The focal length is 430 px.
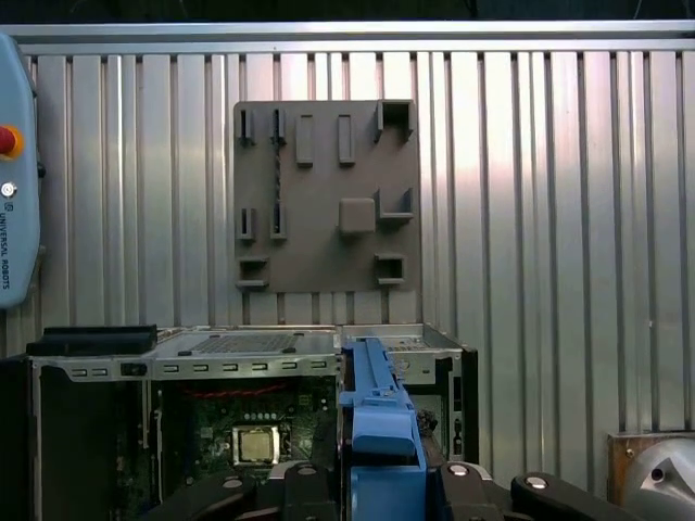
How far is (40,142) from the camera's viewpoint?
1.592 ft

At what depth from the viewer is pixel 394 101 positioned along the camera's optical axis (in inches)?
17.73

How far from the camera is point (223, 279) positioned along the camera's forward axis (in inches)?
19.25

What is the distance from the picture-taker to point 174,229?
19.22 inches

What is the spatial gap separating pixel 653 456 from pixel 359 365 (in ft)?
1.551

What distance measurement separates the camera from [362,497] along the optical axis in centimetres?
11.4

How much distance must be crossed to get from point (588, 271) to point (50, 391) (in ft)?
1.809

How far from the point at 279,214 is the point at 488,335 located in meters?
0.276

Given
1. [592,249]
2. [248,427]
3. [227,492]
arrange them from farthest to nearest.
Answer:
[592,249] > [248,427] > [227,492]

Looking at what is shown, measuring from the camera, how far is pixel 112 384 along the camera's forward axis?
0.466 meters

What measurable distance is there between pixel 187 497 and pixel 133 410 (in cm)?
43.6

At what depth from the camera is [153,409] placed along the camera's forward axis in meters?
0.414

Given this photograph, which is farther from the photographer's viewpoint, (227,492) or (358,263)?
(358,263)

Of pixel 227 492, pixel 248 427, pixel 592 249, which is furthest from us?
pixel 592 249

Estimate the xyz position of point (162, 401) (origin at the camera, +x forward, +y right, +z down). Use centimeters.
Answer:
(40.6, -17.7, 12.9)

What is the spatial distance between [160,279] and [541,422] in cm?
47.2

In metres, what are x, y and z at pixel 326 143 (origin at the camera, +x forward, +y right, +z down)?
(0.481, -0.024, -0.136)

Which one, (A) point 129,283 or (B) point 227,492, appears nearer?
(B) point 227,492

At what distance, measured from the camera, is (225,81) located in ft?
1.615

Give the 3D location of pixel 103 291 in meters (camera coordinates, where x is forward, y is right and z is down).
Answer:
(0.486, -0.278, 0.030)

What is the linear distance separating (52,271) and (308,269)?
293 mm

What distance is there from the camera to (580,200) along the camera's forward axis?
50.1cm

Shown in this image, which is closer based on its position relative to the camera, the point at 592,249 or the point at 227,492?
the point at 227,492
